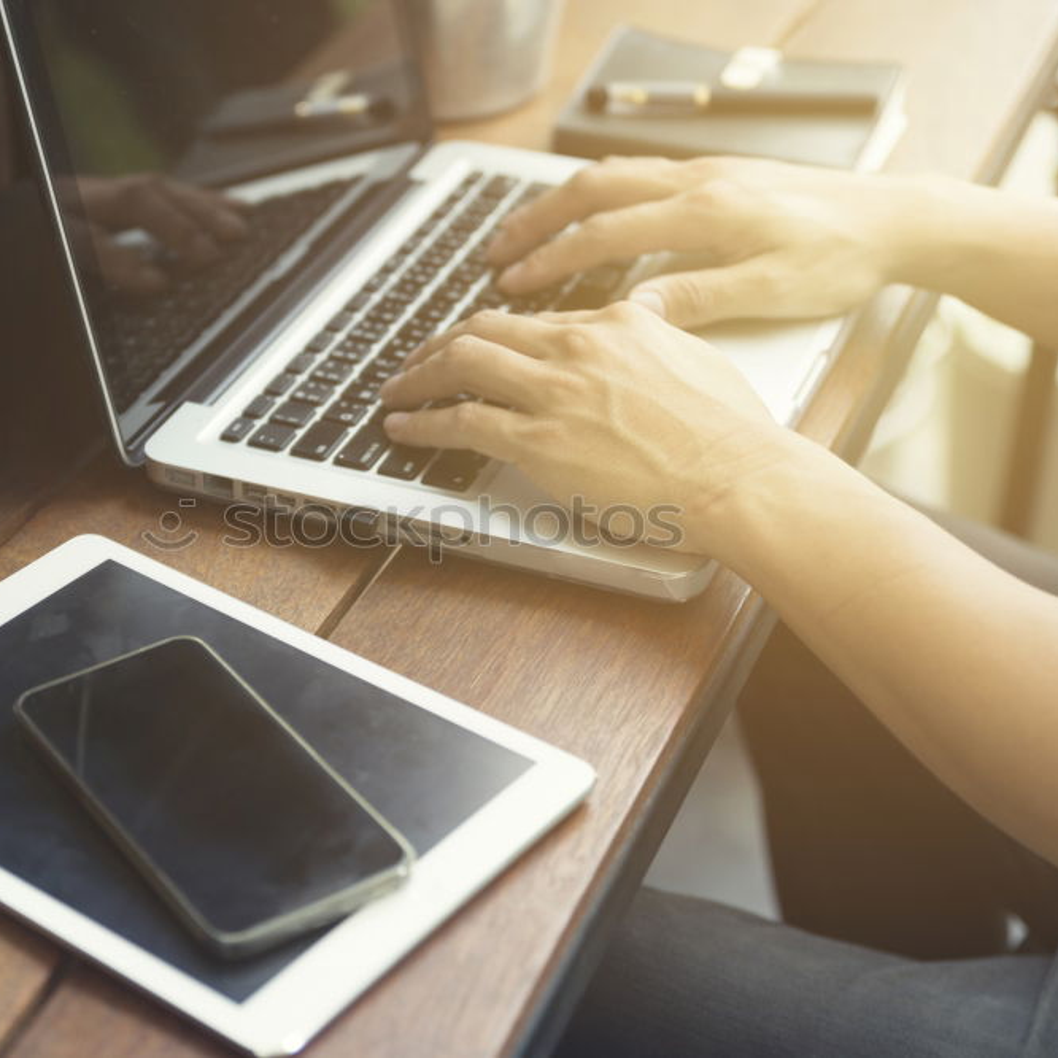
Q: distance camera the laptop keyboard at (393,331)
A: Approximately 87.9 centimeters.
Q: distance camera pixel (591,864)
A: Approximately 67.4 centimeters.
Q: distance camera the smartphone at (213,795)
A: Approximately 67.3 centimeters.
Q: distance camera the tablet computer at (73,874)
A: Approximately 66.5 centimeters.
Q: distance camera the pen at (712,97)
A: Approximately 101.7 centimeters.
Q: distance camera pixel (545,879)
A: Approximately 67.1 centimeters.
